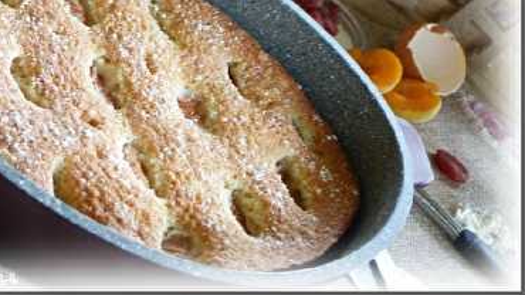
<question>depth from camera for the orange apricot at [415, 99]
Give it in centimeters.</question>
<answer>107.4 centimeters.</answer>
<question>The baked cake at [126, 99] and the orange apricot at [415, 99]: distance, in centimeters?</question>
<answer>27.8 centimeters.</answer>
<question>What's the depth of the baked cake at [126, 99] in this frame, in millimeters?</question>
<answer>867 millimeters.</answer>
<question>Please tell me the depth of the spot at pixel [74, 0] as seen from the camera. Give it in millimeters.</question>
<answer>909 millimeters.</answer>
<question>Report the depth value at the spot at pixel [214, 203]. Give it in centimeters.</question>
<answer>83.8 centimeters.</answer>
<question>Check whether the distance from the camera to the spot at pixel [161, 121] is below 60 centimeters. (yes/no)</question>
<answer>No.</answer>
